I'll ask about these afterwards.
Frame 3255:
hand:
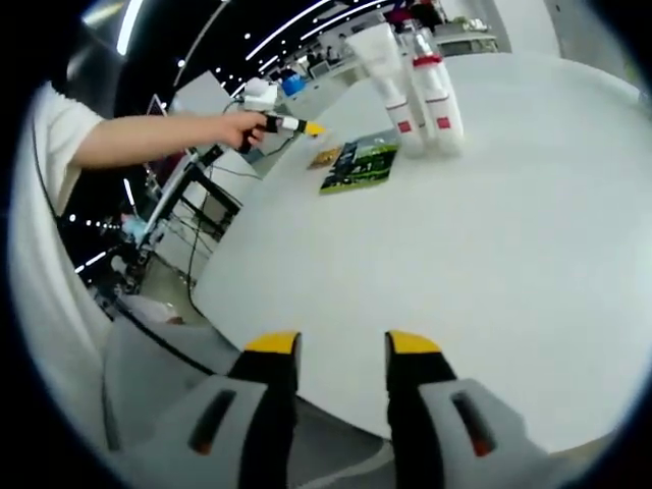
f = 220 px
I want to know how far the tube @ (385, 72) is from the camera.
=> It's roughly 19.6 centimeters from the lens.
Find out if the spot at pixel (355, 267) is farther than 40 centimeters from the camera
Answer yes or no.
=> no
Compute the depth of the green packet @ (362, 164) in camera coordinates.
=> It's 31.5 centimeters away.
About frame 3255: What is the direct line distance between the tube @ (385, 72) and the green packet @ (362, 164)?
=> My estimate is 14.8 centimeters.
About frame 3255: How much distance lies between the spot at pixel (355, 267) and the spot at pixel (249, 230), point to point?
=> 26.5 centimeters
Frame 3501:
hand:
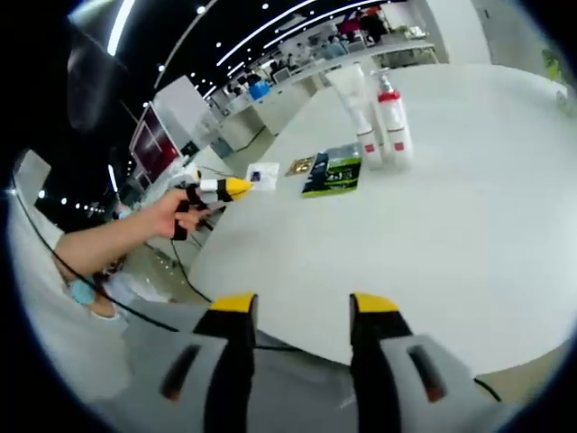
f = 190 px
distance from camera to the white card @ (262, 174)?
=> It's 33.9 centimeters away.
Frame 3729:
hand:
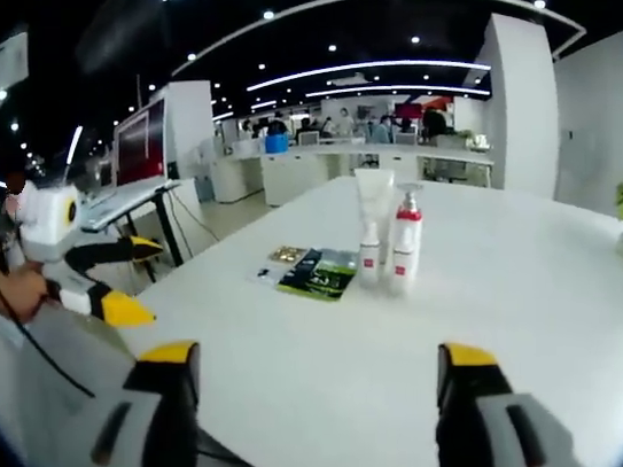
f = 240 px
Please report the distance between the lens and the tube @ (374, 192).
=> The camera is 34.4 centimeters from the tube @ (374, 192).
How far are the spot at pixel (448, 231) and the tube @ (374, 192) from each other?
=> About 31.8 centimeters, straight-line.
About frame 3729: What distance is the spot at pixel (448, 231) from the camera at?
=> Close to 53.5 centimeters.
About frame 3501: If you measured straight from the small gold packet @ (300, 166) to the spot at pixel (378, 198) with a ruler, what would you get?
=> It comes to 23.6 centimeters.
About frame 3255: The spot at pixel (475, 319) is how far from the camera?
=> 12.4 centimeters.
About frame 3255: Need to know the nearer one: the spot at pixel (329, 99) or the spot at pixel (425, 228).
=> Looks like the spot at pixel (425, 228).
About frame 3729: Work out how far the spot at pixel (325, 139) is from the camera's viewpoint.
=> Looks like 484.5 centimeters.
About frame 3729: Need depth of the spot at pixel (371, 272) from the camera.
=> Its depth is about 36.0 centimeters.
